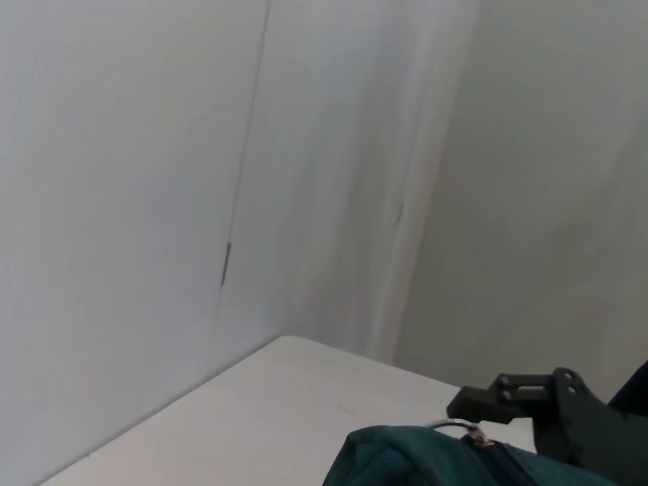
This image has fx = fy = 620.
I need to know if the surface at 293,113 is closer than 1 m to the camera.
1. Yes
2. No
1
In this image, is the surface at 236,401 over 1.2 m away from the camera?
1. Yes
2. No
2
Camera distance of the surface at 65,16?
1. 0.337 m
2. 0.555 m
1
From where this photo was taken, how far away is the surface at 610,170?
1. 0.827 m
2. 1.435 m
2
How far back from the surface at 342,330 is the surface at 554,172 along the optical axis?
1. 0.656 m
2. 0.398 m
2
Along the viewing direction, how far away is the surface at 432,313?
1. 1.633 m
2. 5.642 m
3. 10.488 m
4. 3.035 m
1
